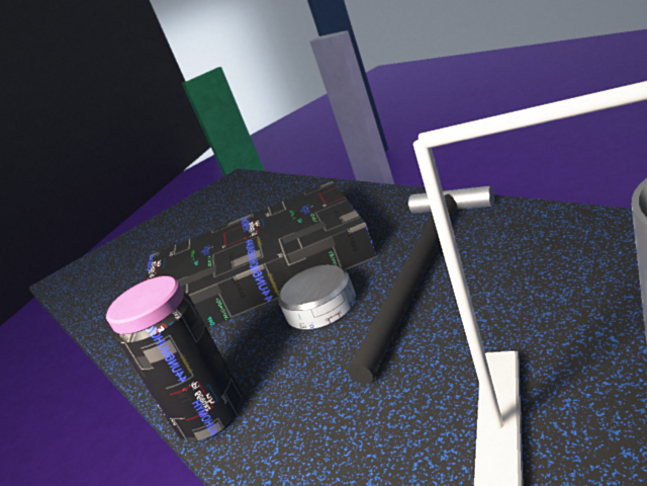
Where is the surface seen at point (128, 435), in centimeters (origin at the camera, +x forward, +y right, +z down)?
(204.4, -72.6, 71.9)

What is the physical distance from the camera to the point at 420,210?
74.9 cm

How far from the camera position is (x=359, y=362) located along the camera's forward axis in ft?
1.60

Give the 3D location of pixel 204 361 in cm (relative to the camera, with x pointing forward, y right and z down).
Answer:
(48.3, -10.5, 10.5)

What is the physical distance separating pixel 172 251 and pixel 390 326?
40.7cm

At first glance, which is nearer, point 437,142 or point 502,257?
point 437,142

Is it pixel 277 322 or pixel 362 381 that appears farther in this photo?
pixel 277 322

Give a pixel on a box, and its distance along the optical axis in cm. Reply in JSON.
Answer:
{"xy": [265, 252], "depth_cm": 69.4}

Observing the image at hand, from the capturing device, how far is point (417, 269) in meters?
0.60

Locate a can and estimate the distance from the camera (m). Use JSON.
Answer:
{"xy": [316, 297], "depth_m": 0.591}

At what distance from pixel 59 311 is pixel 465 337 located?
2.242 feet

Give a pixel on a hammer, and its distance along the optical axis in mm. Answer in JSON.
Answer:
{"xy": [409, 279], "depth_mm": 582}

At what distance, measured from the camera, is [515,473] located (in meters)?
0.36

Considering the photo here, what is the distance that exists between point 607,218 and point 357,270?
291mm

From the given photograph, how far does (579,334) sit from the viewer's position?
0.46m

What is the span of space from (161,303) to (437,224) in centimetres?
24.7

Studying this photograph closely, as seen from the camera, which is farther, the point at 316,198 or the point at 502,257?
the point at 316,198

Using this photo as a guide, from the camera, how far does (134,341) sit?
1.479 feet

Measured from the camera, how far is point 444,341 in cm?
51.3

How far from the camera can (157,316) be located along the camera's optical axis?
0.45 m
